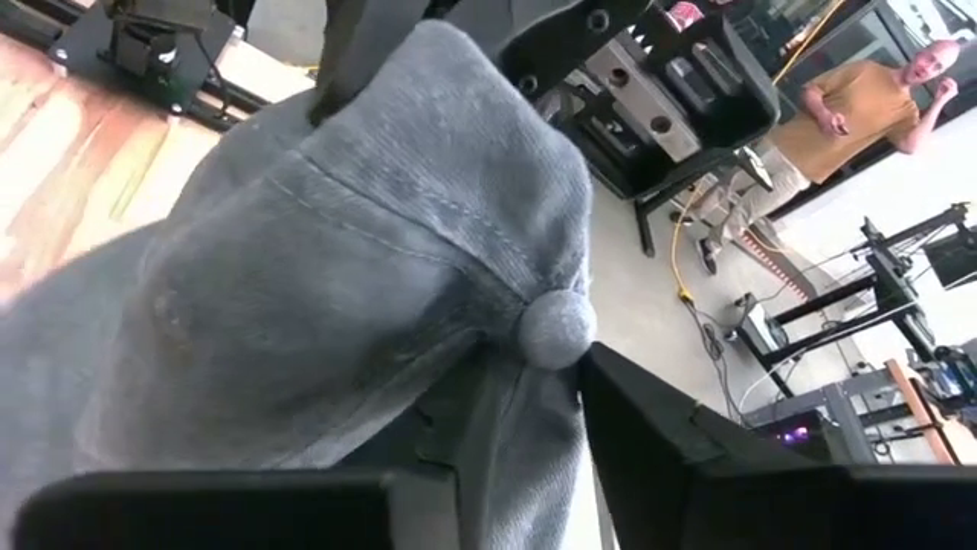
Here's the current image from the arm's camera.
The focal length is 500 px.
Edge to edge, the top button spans 1.4cm.
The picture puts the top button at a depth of 8.7cm.
